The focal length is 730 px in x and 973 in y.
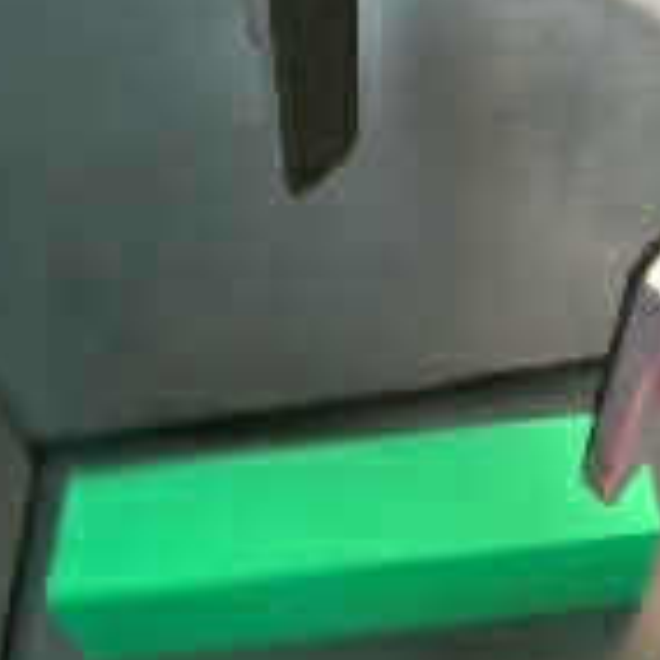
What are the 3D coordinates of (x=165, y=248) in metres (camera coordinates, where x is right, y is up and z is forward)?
(-0.065, 0.024, 0.305)

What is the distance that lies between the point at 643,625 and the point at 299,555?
0.121 m

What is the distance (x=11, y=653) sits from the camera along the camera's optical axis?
0.889 feet

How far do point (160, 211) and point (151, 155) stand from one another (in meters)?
0.017

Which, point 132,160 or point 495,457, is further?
point 132,160

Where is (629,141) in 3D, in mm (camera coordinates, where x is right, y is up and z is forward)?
(120, 57, 287)

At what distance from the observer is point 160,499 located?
0.828 ft

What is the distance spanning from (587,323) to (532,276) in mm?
27

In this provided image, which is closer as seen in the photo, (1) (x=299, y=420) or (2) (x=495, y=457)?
(2) (x=495, y=457)

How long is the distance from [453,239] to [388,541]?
10.6 centimetres

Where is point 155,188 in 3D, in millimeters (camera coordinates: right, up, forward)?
(-69, 42, 305)

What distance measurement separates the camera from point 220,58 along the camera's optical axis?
0.302m

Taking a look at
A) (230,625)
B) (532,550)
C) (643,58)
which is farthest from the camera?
(643,58)

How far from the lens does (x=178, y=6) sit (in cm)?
30.3

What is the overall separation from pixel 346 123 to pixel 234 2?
0.535 feet

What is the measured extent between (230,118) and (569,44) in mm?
136

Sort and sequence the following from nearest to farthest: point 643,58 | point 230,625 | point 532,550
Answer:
point 532,550
point 230,625
point 643,58

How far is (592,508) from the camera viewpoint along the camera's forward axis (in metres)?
0.224

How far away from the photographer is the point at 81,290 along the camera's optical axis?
0.309m

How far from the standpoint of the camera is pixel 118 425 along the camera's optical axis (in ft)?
1.013

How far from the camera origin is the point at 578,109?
0.289 meters

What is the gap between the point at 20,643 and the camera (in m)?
0.273
